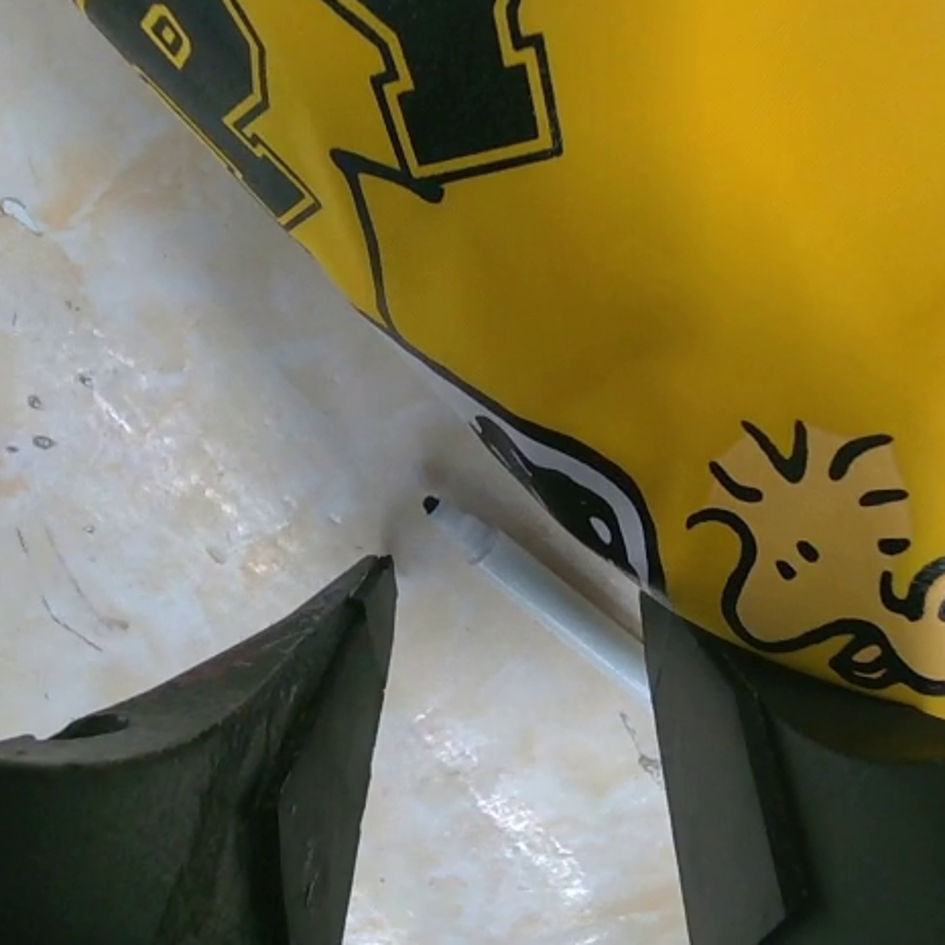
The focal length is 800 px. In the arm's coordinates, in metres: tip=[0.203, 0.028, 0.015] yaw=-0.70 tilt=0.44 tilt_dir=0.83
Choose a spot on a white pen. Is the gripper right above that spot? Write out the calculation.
White pen: pixel (570, 614)
Spot straight below the gripper: (520, 554)
Gap right in the picture ≈ 0.009 m
Gap up in the picture ≈ -0.014 m
Picture right, in the arm's axes = (cos(yaw), sin(yaw)) = (cos(-0.70), sin(-0.70)) = (0.765, -0.644)
Picture up, in the arm's axes = (-sin(yaw), cos(yaw)) = (0.644, 0.765)
Move = gap right × picture right + gap up × picture up = 0.009 × (0.765, -0.644) + (-0.014) × (0.644, 0.765) = (-0.002, -0.017) m
Target = tip + move = (0.203, 0.028) + (-0.002, -0.017) = (0.201, 0.011) m
Distance to move = √((-0.002)² + (-0.017)²) = 0.017 m
Lined up (within 0.02 m)? 0.017 < 0.02, so yes
